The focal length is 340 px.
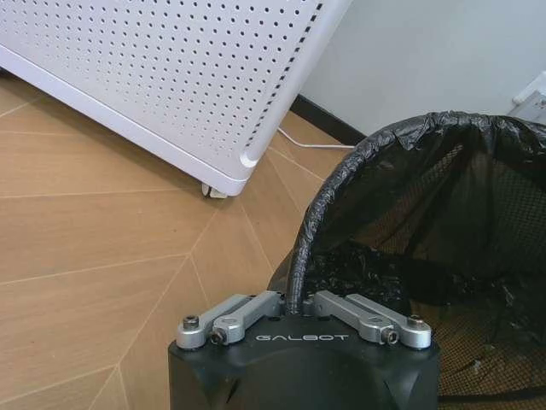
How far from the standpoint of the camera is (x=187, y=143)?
0.56 meters

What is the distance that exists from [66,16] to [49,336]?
439 millimetres

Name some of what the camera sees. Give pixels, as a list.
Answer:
- trash bin [444, 214]

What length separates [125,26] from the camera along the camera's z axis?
0.46 metres

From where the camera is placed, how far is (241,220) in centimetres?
67.2

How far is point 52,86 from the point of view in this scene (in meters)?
0.56

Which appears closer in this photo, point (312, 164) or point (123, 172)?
point (123, 172)

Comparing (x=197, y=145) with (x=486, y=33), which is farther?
(x=486, y=33)

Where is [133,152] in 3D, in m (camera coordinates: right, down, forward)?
(-0.274, -0.111, 0.655)

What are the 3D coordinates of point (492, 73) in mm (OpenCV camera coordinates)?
(543, -339, 829)

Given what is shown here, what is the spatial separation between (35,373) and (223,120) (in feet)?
1.31

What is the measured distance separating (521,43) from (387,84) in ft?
0.99

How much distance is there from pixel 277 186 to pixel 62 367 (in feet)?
1.73

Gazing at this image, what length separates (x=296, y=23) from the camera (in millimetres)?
405

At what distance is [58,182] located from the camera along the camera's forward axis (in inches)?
21.48

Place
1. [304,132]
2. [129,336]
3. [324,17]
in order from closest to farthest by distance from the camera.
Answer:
[324,17]
[129,336]
[304,132]

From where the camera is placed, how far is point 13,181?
0.51m

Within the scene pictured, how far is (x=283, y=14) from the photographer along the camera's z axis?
1.321 feet
